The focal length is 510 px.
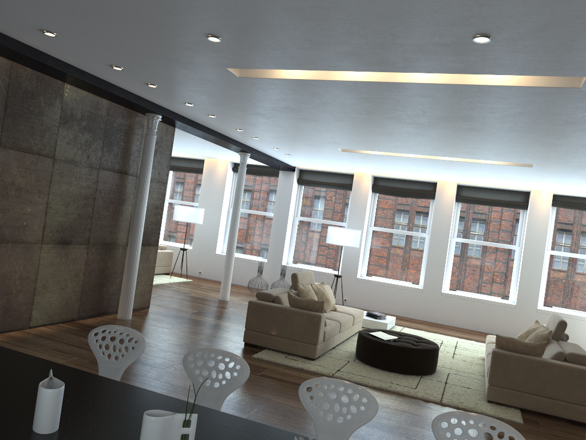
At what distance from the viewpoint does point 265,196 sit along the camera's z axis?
1268 centimetres

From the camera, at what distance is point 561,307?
10.2m

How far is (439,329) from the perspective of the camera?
394 inches

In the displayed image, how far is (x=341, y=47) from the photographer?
12.5 feet

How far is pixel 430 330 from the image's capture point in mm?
9774

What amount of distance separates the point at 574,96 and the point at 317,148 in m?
4.89

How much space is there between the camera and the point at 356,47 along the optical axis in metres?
3.78

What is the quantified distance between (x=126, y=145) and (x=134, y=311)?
2509mm

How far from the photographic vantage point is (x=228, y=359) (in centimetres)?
581

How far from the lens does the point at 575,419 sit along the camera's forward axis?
17.0ft

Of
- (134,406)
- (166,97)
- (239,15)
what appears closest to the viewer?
(134,406)

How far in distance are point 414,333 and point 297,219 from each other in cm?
435

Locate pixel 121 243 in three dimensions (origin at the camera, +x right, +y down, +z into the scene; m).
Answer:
(-2.44, 0.33, 7.24)

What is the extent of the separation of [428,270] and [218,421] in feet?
30.3

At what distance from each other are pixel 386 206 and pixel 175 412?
9804 mm

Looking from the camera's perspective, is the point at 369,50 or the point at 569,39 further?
the point at 369,50

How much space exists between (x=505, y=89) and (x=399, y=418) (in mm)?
3055

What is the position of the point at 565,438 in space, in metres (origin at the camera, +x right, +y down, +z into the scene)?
(2.56, 2.05, 4.77)

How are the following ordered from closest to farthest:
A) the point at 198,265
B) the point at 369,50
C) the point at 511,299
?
1. the point at 369,50
2. the point at 511,299
3. the point at 198,265

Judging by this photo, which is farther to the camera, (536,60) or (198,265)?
(198,265)

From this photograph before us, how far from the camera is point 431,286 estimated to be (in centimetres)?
1080

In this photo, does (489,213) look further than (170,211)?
No

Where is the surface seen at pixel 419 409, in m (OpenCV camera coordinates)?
(1.25, 1.87, 5.01)
